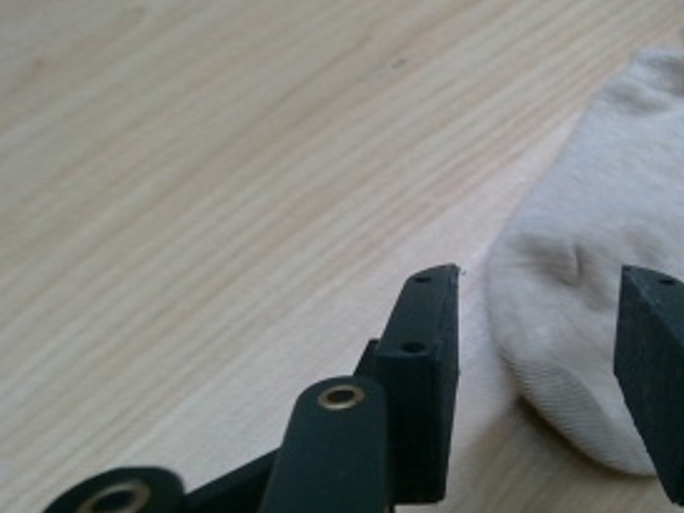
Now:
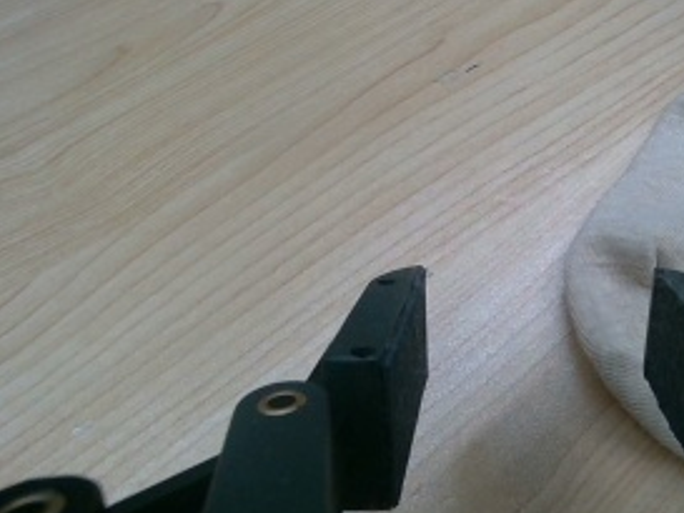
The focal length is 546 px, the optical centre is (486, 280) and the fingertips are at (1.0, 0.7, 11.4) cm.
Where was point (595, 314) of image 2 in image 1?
[514, 318]
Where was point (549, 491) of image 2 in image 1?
[473, 502]
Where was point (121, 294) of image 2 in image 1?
[37, 323]
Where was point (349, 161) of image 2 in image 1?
[273, 169]
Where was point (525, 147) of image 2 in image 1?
[451, 145]
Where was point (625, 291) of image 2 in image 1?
[548, 291]
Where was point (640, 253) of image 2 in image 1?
[559, 252]
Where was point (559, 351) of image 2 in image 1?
[480, 358]
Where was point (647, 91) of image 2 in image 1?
[578, 77]
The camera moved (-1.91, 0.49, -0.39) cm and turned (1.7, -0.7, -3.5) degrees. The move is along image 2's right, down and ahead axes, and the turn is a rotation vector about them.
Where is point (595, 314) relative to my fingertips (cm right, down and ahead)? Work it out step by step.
In image 1: (514, 318)
Lens distortion: small
Corrected for the turn = (514, 318) rotated by (-1.7, 0.7, 3.5) degrees = (518, 336)
Disparity in x = 518 - 595 = -77 px
Pixels from centre = 518 - 486 = 32 px
Depth = (focal length * move right - pixels from centre * move ahead) / disparity = (546 * (-1.91) - 32 * (-0.39)) / (-77) = (-1042.86 - (-12.48)) / (-77) = -1030.38 / (-77) = 13.4 cm
Right of the camera = (x - centre x) * depth / focal length = (595 - 486) * 13.4 / 546 = 2.7 cm
Down from the camera = (y - centre y) * depth / focal length = (314 - 280) * 13.4 / 546 = 0.8 cm
Offset = (right, down, depth) - fingertips = (2.7, 0.8, 13.4) - (1.0, 0.7, 11.4) = (1.7, 0.1, 2.0) cm
Is that point where the fingertips would close? no
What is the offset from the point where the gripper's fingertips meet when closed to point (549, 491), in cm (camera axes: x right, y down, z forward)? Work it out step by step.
In image 1: (473, 502)
Lens distortion: small
Corrected for the turn = (473, 502) rotated by (-1.7, 0.7, 3.5) degrees = (465, 520)
Disparity in x = 465 - 549 = -84 px
Pixels from centre = 465 - 486 = -21 px
Depth = (focal length * move right - pixels from centre * move ahead) / disparity = (546 * (-1.91) - (-21) * (-0.39)) / (-84) = (-1042.86 - 8.19) / (-84) = -1051.05 / (-84) = 12.5 cm
Right of the camera = (x - centre x) * depth / focal length = (549 - 486) * 12.5 / 546 = 1.4 cm
Down from the camera = (y - centre y) * depth / focal length = (491 - 280) * 12.5 / 546 = 4.8 cm
Offset = (right, down, depth) - fingertips = (1.4, 4.8, 12.5) - (1.0, 0.7, 11.4) = (0.4, 4.1, 1.1) cm
Is that point where the fingertips would close? no
